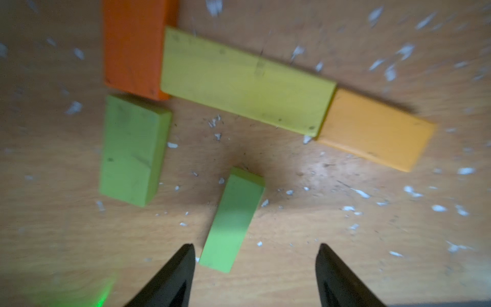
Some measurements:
Looking through the gripper camera, what's the vertical distance between the gripper's aim line and the amber plank at pixel column 377, row 129? Report lengths in centimetres.
=> 5.7 cm up
Looking through the gripper camera, what's the vertical distance between the gripper's aim line and the orange plank at pixel column 132, row 47? Report lengths in centimetres.
=> 9.4 cm up
Looking through the gripper camera, what's the vertical distance between the gripper's aim line and the yellow plank at pixel column 244, row 82? Report lengths in centimetres.
=> 7.9 cm up
Relative to the gripper, how far over to the left or right is the yellow plank at pixel column 244, row 82? Report lengths in centimetres.
=> 0.4 cm left
What's the distance to the amber plank at pixel column 377, row 129 from the camera position? Report lengths in centimetres.
=> about 9.5 cm
What is the forward (approach-axis) distance from the jaw tips to the orange plank at pixel column 132, row 47? Report lengths in centimetres.
=> about 3.5 cm
left/right distance from the fingertips to the orange plank at pixel column 132, row 47
Report lengths in centimetres.
=> 5.8 cm left
